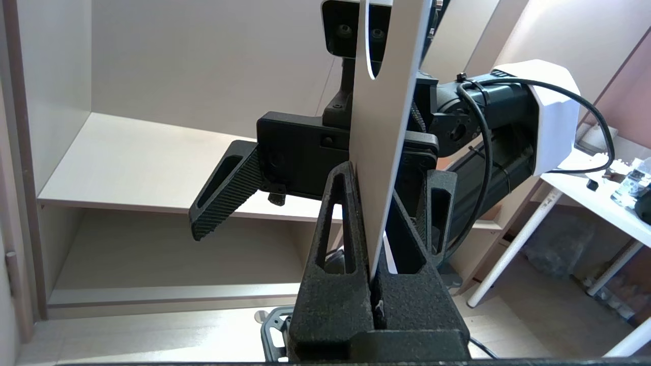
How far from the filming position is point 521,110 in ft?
0.986

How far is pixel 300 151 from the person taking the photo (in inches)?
8.08

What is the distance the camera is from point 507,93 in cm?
28.5

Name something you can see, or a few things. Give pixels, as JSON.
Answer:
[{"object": "sign", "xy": [384, 142]}]

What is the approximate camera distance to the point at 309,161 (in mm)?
207

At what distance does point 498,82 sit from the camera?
0.939 ft

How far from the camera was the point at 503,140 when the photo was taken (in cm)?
32.0
